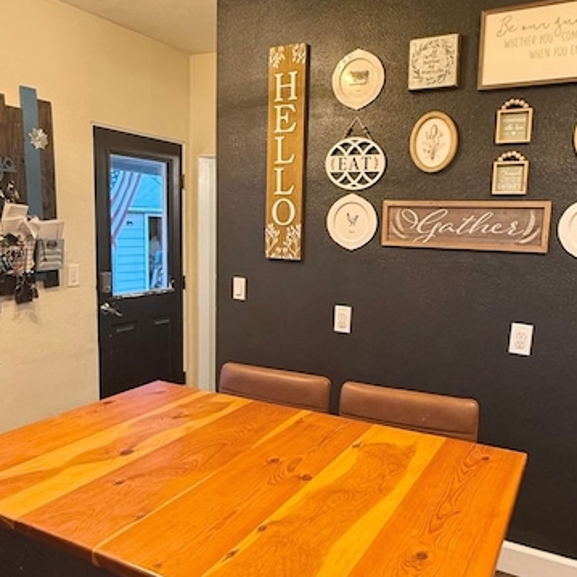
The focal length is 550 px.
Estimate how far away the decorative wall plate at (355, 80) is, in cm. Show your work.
Edges: (358, 49), (358, 111)
Actual size ≈ 28.2 cm
Apparent size = 111 - 49 = 62 px
Distance = focal length × actual size / apparent size = 550 × 28.2 / 62 = 250.2 cm
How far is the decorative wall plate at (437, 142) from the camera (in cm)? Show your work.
Edges: (433, 111), (433, 173)
Actual size ≈ 27.3 cm
Apparent size = 173 - 111 = 62 px
Distance = focal length × actual size / apparent size = 550 × 27.3 / 62 = 242.2 cm
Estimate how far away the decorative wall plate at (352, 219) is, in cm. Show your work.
Edges: (352, 193), (352, 251)
Actual size ≈ 27.5 cm
Apparent size = 251 - 193 = 58 px
Distance = focal length × actual size / apparent size = 550 × 27.5 / 58 = 260.8 cm
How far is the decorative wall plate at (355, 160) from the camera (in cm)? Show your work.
Edges: (324, 163), (386, 163)
Actual size ≈ 29.1 cm
Apparent size = 386 - 324 = 62 px
Distance = focal length × actual size / apparent size = 550 × 29.1 / 62 = 258.1 cm
